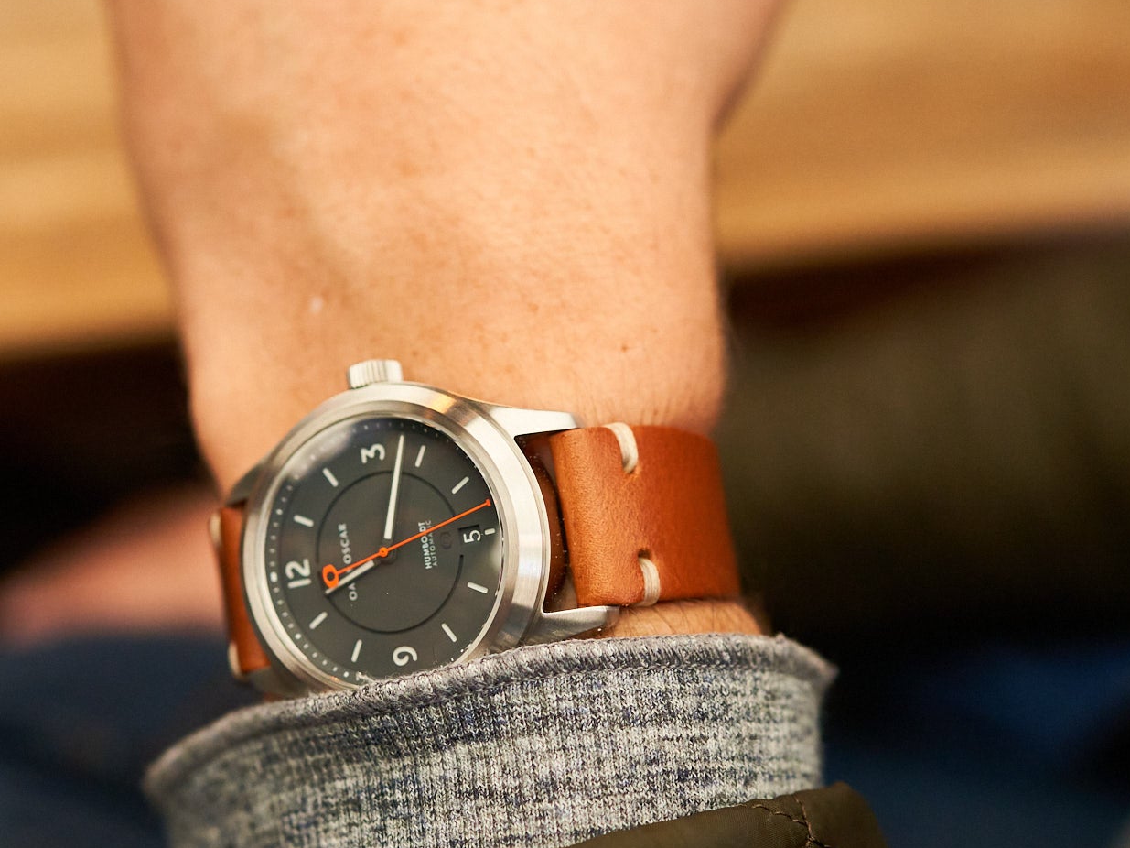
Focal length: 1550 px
8 cm wide hole, the stainless steel watch case pass or not
Yes.
In the real world, how wide is the tan leather watch strap at <642, 515> in cm?
2.3
Wider than 6 cm? I mean the wristwatch.
No.
I'm curious how wide the grey watch dial is. (Unit: cm)
3.3
